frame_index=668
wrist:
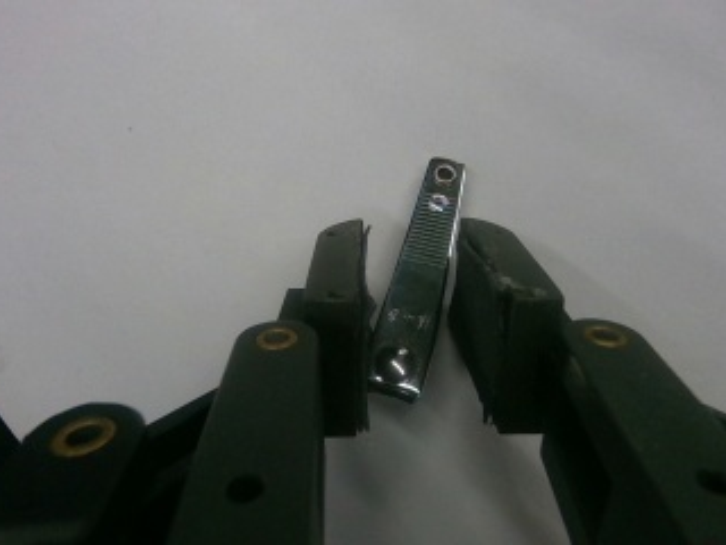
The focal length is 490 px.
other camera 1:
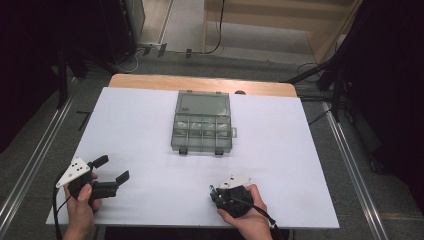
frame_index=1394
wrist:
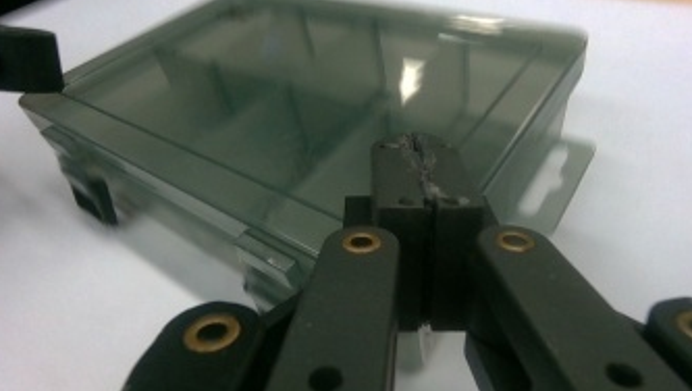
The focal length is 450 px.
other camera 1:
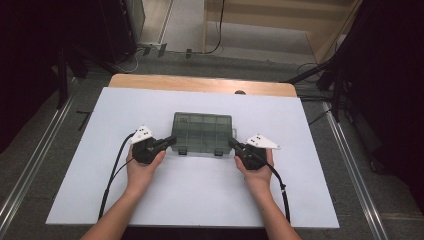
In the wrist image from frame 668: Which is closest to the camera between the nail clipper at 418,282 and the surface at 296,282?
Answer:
The nail clipper at 418,282
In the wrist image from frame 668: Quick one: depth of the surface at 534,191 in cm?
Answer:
11.4 cm
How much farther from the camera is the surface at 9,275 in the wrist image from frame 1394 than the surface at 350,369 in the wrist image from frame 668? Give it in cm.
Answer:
11.9 cm
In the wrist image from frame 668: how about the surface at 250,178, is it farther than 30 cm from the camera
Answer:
No
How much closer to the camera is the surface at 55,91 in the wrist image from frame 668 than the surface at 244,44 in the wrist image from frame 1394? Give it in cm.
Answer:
7.5 cm
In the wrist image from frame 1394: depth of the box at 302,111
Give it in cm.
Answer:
17.0 cm
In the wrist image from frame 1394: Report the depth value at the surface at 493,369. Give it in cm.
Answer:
7.2 cm
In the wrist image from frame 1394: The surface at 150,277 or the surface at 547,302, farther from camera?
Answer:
The surface at 150,277
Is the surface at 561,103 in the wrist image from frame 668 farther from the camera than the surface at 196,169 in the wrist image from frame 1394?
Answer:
No
